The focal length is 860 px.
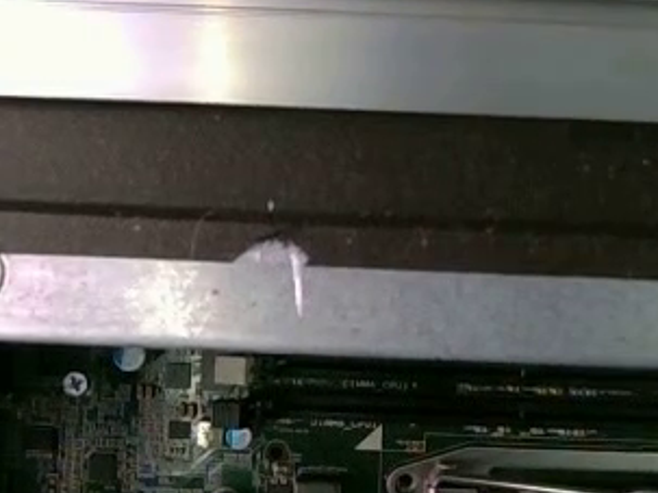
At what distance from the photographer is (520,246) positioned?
0.064 meters

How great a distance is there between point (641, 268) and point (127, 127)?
0.040m

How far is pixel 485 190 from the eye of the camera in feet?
0.207

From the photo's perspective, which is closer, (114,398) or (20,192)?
(20,192)

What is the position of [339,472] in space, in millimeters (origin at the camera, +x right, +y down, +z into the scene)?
(3, 55, 217)

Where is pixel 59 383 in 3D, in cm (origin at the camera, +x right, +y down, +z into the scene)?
(-6.6, 3.4, 22.4)

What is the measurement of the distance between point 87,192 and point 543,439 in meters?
0.169

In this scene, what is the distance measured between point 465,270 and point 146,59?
0.206 metres

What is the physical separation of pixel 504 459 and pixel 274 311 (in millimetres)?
159

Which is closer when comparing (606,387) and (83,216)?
(83,216)

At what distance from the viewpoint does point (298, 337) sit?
2.61 inches

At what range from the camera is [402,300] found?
65 mm

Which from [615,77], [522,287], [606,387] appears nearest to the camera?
[522,287]

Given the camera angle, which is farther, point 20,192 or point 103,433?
point 103,433

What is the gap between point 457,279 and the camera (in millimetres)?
64

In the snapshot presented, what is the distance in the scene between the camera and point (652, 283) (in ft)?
0.206

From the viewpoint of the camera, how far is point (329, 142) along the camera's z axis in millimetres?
64

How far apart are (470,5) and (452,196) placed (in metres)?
0.191

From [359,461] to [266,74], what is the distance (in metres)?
0.111

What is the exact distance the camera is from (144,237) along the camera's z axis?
6.7cm

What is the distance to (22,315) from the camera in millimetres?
68

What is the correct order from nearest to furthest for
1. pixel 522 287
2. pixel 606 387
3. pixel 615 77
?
1. pixel 522 287
2. pixel 606 387
3. pixel 615 77

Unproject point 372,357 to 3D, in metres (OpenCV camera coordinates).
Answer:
(0.003, 0.008, 0.066)
